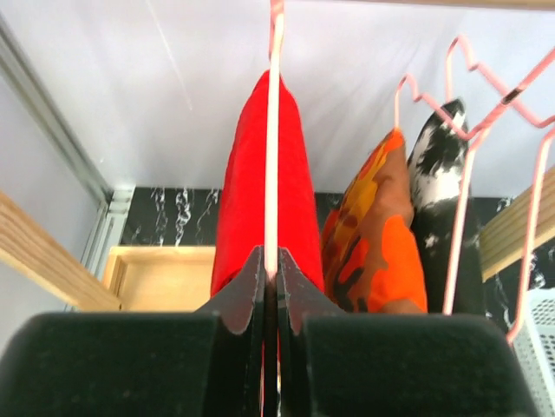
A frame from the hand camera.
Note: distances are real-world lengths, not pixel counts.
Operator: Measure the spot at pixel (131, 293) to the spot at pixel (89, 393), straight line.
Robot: 65.0cm.
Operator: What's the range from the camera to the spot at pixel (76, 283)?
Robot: 43.8cm.
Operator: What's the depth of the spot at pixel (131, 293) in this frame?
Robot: 61.4cm.
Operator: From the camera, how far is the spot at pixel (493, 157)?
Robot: 67.1cm.
